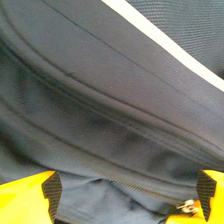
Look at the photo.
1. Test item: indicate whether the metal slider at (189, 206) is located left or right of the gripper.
Right
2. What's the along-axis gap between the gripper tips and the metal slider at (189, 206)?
About 1.3 centimetres
